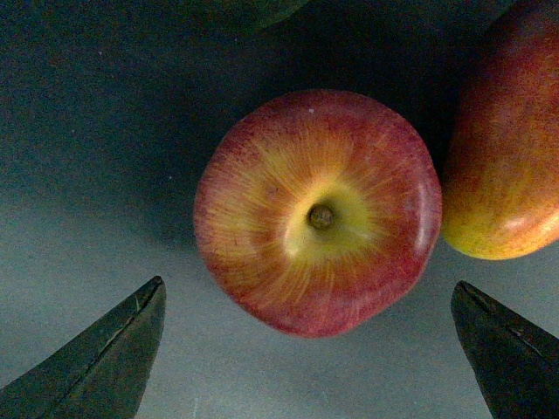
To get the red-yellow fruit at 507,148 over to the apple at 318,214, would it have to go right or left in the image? left
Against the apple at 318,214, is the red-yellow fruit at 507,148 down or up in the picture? up
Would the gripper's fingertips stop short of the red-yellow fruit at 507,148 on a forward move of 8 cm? no
